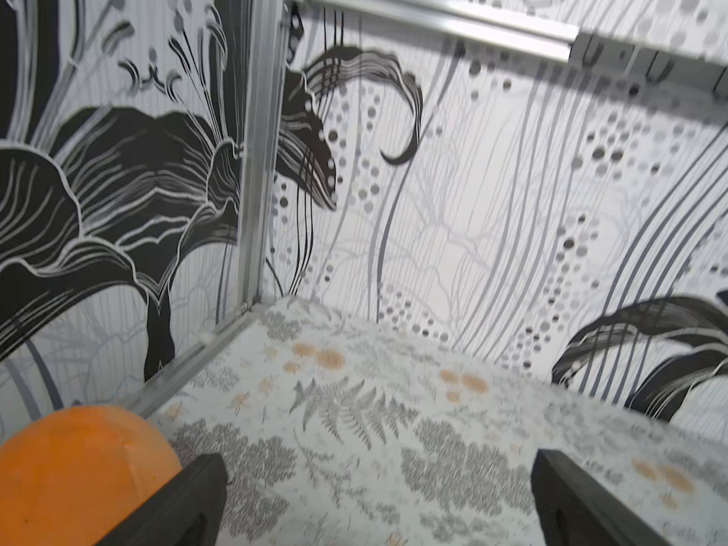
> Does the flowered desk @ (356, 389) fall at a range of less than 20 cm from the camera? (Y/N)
N
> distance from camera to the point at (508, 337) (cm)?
52.6 cm
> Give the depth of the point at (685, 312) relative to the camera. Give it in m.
0.455 m
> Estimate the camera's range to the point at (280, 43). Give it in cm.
45.6 cm
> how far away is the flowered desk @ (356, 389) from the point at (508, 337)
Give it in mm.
264 mm
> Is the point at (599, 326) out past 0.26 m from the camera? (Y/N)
Y
